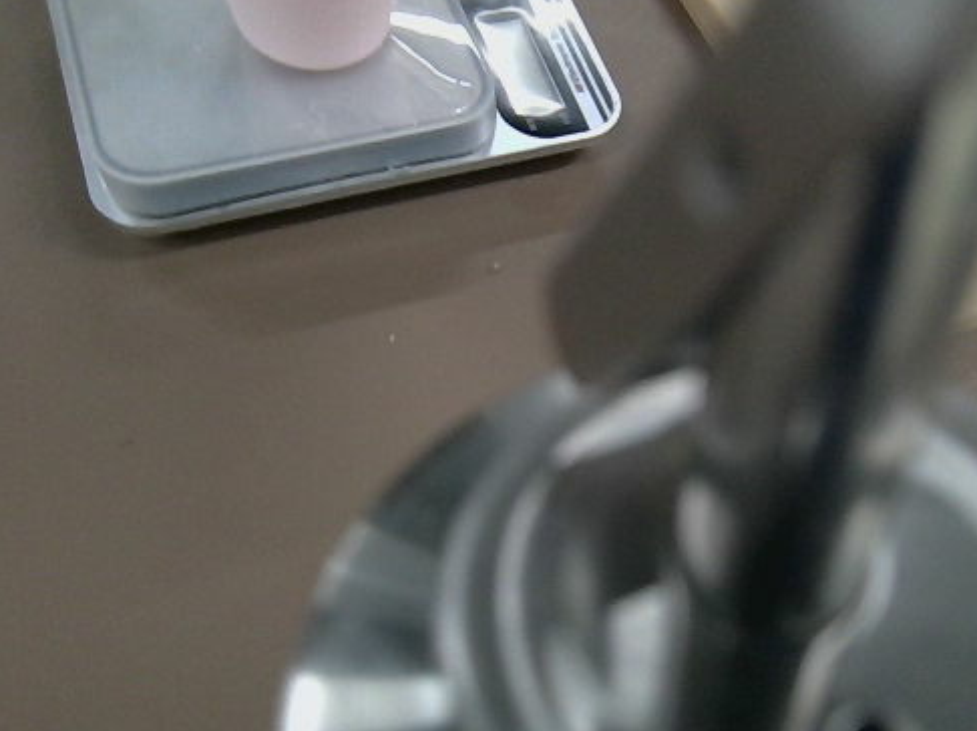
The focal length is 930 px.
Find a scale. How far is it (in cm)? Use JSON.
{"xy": [198, 133], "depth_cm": 32.5}
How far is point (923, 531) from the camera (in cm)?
15.8
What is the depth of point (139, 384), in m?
0.323
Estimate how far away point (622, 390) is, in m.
0.164
